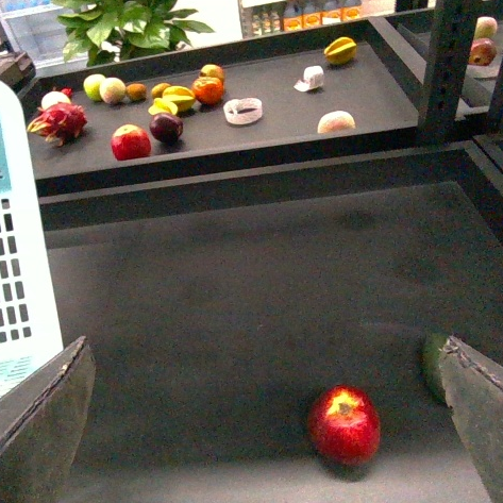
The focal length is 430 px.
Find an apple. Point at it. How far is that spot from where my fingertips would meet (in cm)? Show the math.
Where the fingertips would meet: at (257, 348), depth: about 10.0 cm
Apple: at (342, 417), depth: about 43.1 cm
Forward = object depth - fingertip depth = 43.1 - 10.0 = 33.1 cm
Right of the fingertips: about 11.4 cm
Down from the fingertips: about 14.6 cm
Distance = sqrt(forward^2 + right^2 + down^2) = sqrt(33.1^2 + 11.4^2 + 14.6^2) = 37.9 cm
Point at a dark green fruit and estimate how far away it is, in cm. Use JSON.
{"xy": [434, 340], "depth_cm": 52.7}
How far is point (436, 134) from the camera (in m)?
0.76
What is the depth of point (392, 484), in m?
0.44
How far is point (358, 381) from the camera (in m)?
0.53
